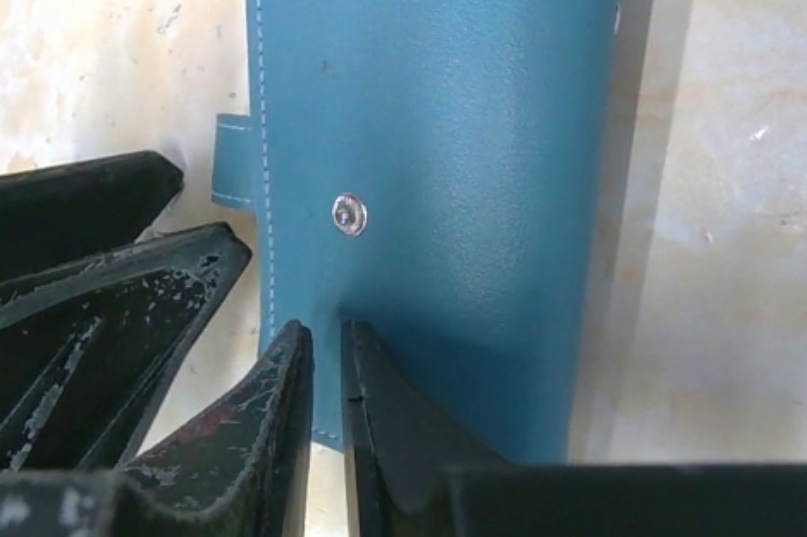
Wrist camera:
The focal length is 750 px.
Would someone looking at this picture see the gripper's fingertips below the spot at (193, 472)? Nope.
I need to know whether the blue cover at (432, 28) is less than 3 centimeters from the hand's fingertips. Nope.
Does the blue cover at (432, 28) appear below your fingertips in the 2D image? Nope.
